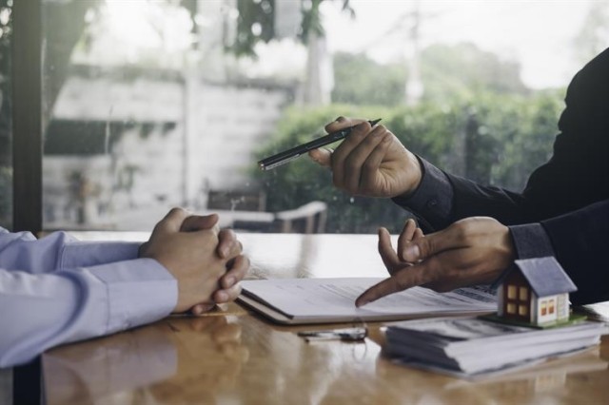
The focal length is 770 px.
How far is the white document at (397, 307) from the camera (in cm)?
111.4
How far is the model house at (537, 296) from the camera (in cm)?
85.9
